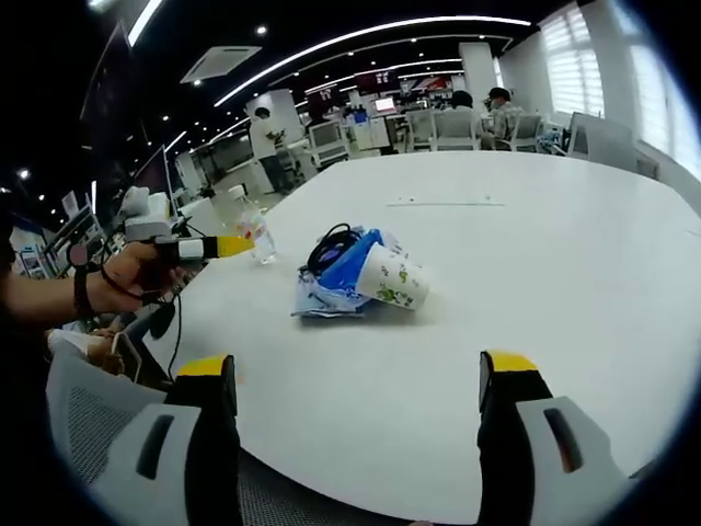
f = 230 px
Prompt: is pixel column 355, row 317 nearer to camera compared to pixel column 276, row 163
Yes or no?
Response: yes

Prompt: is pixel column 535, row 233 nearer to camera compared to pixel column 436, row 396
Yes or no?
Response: no

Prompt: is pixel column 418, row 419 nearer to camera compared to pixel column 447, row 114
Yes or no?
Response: yes

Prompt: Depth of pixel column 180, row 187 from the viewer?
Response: 4.524 m or so.

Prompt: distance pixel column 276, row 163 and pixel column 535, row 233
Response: Roughly 3.733 m in a straight line.

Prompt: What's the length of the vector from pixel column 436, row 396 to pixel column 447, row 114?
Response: About 2.397 m, straight-line.

